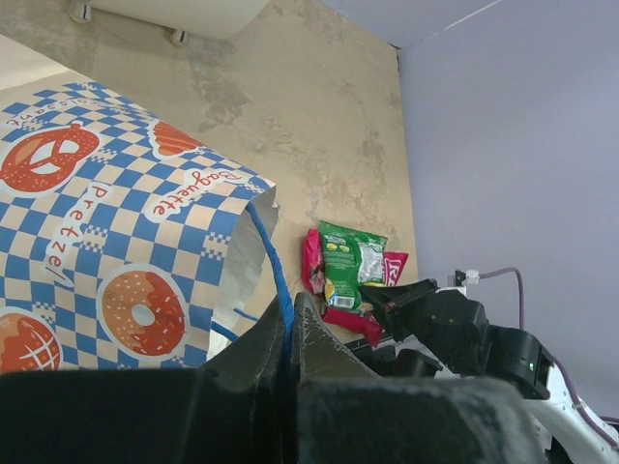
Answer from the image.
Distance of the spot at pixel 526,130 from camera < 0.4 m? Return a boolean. False
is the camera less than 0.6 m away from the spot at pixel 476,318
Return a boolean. True
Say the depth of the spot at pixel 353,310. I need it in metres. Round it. 0.64 m from the camera.
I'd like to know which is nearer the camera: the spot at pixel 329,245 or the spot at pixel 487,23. The closer one is the spot at pixel 329,245.
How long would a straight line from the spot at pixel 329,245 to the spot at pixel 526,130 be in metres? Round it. Roughly 0.53 m.
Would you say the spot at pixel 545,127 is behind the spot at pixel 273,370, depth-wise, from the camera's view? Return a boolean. True
